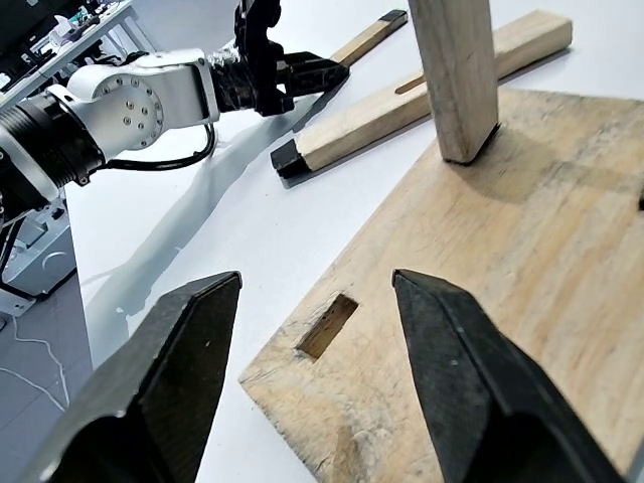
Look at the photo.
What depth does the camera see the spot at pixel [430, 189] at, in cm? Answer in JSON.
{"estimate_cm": 17.4}
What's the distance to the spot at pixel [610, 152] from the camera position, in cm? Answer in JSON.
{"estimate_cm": 14.3}
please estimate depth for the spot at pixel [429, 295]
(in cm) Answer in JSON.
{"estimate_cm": 7.5}
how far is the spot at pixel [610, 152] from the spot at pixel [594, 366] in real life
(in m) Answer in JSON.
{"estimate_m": 0.104}
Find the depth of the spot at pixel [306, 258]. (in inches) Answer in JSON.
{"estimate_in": 8.7}
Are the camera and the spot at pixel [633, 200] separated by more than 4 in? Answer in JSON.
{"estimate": true}
